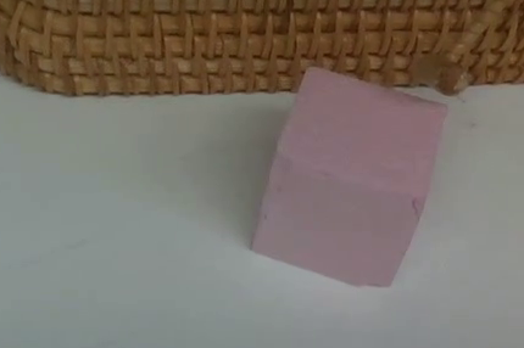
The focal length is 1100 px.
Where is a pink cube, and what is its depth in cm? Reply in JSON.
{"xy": [343, 203], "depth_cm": 24.9}
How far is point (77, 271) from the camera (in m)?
0.261
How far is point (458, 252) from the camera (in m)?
0.277
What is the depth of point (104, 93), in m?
0.302
